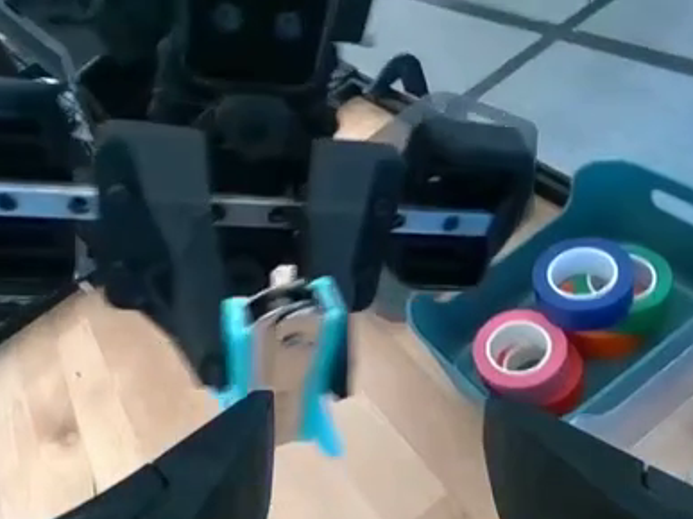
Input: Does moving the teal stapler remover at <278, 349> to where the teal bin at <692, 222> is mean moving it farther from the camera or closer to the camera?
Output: farther
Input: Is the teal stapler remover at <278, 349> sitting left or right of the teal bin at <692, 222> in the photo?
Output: left
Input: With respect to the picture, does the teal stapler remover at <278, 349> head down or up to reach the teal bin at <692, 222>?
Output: up
